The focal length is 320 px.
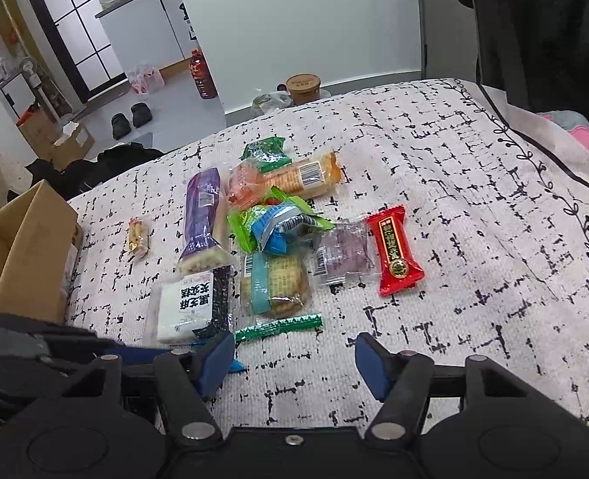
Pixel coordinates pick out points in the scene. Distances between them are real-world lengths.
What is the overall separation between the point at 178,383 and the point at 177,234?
0.272m

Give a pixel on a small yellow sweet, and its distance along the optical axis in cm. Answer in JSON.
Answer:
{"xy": [138, 239], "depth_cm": 32.2}

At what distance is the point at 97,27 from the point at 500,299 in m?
3.282

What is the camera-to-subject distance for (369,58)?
1.235m

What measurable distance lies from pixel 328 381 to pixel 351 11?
135.9 cm

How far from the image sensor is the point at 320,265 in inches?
9.38

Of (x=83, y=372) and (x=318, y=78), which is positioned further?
(x=318, y=78)

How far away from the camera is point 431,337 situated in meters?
0.199

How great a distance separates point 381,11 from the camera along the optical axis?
1.067 metres

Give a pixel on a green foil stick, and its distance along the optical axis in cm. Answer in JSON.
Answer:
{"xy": [279, 328], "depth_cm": 22.6}

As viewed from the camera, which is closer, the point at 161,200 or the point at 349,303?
the point at 349,303

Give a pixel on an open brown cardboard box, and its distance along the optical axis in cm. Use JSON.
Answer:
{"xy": [26, 252], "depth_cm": 25.7}

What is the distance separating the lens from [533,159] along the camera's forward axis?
0.788ft

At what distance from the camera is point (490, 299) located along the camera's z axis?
0.190 m

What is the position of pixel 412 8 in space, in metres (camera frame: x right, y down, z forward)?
(0.497, -0.991, 1.053)

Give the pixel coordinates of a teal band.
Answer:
(259, 285)

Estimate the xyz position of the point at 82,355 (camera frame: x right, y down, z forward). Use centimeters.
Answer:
(-13.9, 7.4, 16.9)

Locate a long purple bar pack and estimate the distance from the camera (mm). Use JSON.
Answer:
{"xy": [203, 217], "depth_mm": 284}

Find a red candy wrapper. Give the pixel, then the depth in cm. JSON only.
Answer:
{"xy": [394, 252], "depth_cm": 22.7}

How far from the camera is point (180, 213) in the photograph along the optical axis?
1.138 ft

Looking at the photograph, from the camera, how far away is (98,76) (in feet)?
7.839

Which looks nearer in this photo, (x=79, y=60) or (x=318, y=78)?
(x=318, y=78)

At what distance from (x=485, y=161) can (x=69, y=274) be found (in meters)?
0.481
